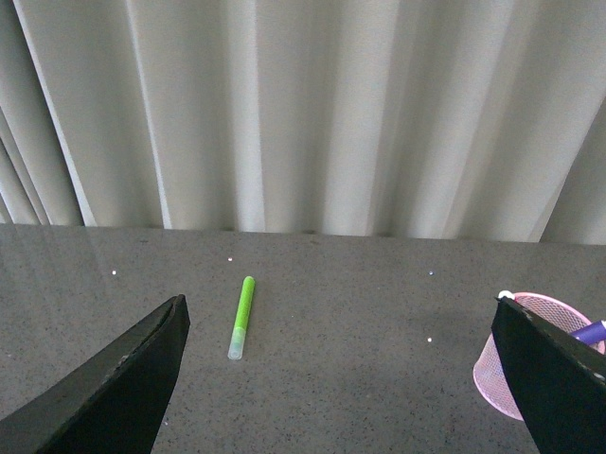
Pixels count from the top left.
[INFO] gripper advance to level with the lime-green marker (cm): 23
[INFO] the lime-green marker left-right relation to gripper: left
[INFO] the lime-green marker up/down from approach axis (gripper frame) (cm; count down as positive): 26
